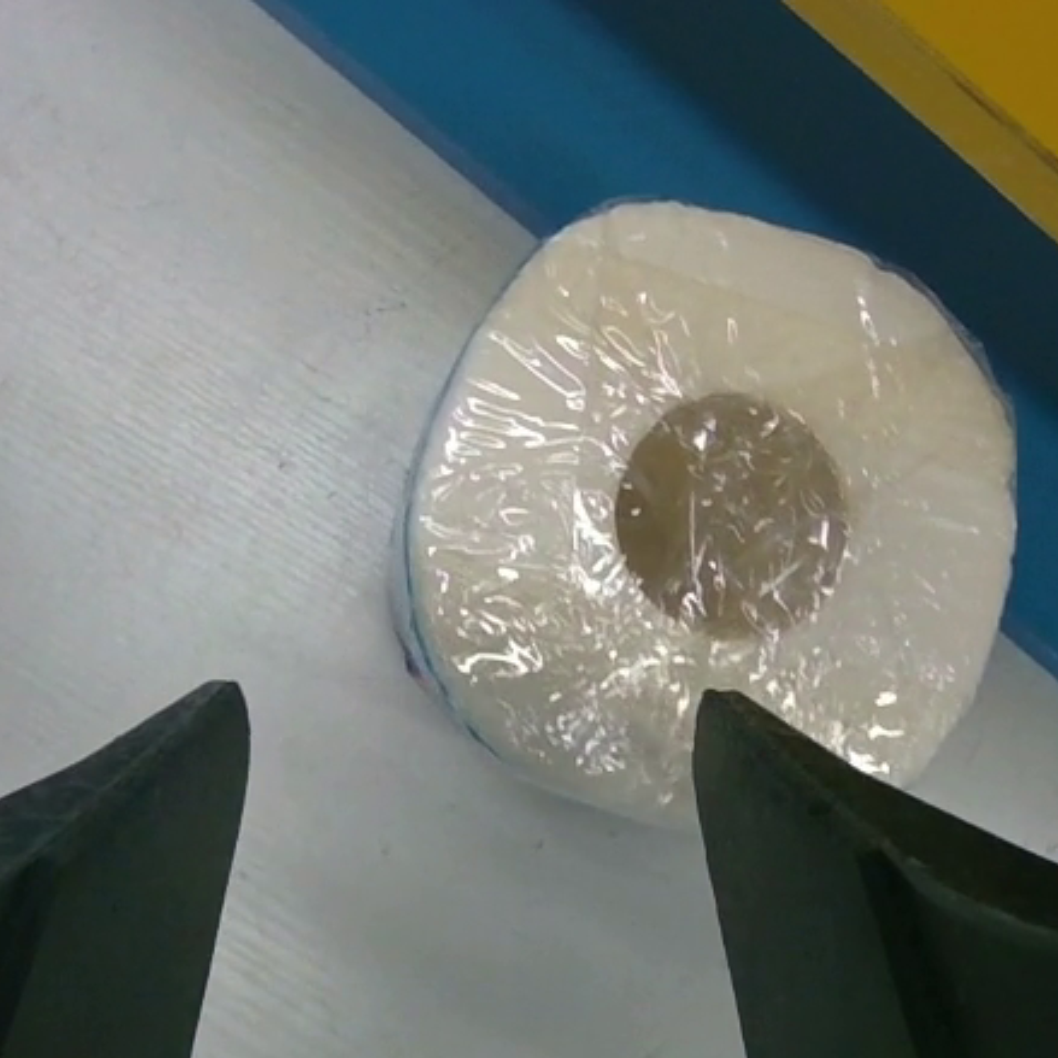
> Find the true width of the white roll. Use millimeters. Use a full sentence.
The real-world width of the white roll is close to 101 millimeters.
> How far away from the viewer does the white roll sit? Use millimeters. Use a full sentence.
Along the camera's viewing axis, the white roll is 171 millimeters out.
